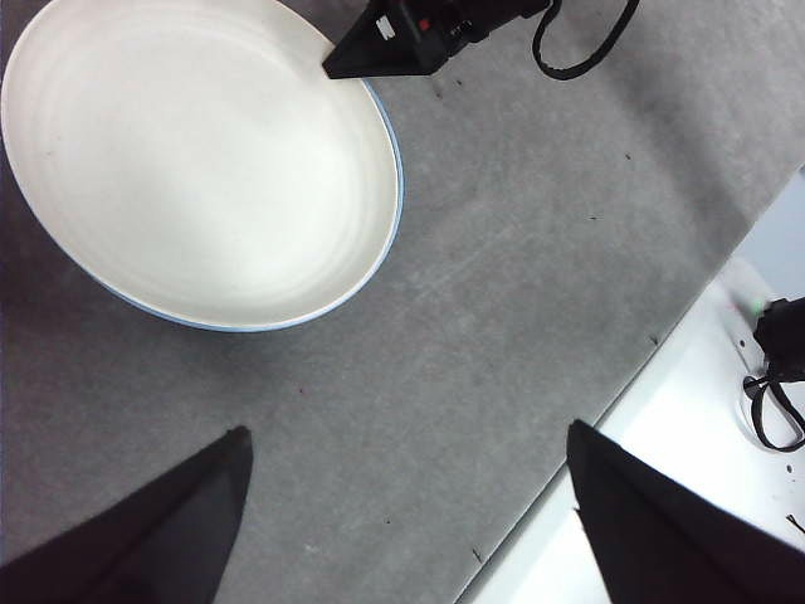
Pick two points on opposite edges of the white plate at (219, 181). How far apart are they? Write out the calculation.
Physical size: about 19.6 cm
Edge pixels: (11, 165), (399, 165)
Size in pixels = 399 - 11 = 388 px
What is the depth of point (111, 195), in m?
0.29
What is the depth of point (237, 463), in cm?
11.2
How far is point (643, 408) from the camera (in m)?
0.42
